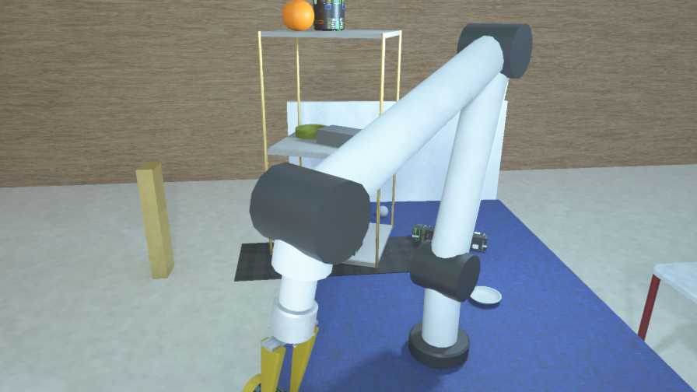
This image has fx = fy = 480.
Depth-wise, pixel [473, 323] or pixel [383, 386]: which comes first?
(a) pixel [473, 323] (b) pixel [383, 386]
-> (b) pixel [383, 386]
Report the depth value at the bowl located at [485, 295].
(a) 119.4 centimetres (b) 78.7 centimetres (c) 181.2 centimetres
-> (a) 119.4 centimetres
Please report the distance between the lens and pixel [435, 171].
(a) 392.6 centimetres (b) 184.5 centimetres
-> (b) 184.5 centimetres
